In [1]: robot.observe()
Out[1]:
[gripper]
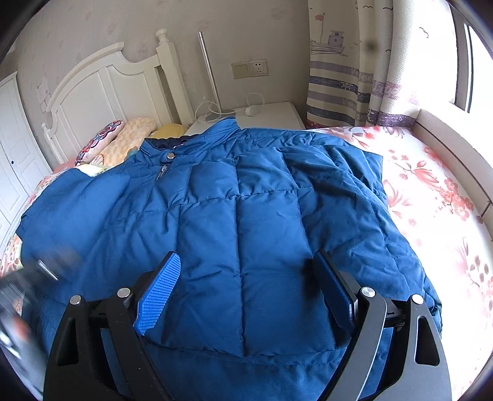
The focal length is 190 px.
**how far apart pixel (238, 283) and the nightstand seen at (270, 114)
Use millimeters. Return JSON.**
{"estimate_mm": 793}

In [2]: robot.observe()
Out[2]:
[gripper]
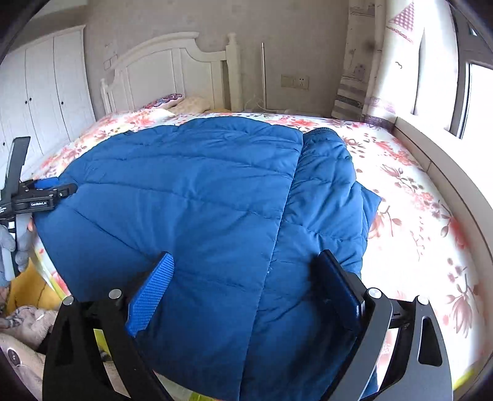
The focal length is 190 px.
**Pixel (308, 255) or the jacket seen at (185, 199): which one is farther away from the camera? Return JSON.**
{"estimate": "jacket seen at (185, 199)"}

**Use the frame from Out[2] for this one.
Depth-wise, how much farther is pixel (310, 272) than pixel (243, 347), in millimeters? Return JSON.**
{"estimate_mm": 30}

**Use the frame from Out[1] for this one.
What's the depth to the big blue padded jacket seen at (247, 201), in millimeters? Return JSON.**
{"estimate_mm": 149}

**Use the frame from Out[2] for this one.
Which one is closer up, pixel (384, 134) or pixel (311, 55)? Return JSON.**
{"estimate": "pixel (384, 134)"}

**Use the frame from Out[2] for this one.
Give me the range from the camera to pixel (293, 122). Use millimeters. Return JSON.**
{"estimate_mm": 446}

